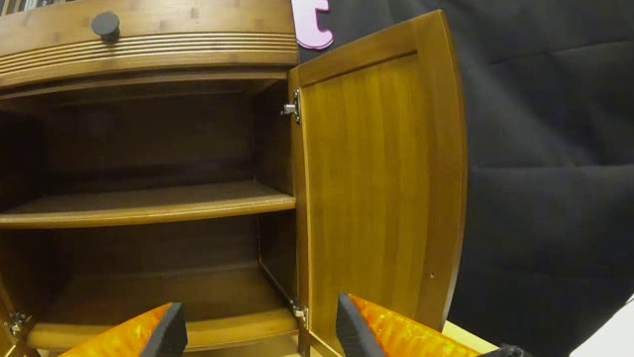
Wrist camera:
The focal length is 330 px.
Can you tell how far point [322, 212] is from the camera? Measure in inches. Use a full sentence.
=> From where the picture was taken, point [322, 212] is about 17.7 inches away.
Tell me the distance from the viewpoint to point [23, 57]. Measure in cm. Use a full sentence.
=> The distance between the lens and point [23, 57] is 27.7 centimetres.
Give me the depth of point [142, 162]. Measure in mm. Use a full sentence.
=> The camera is separated from point [142, 162] by 702 millimetres.
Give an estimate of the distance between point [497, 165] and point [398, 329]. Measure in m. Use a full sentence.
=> The estimated distance from point [398, 329] to point [497, 165] is 1.019 metres.
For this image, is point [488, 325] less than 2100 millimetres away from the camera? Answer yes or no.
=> Yes.
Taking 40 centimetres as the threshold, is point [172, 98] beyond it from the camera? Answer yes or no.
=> Yes.
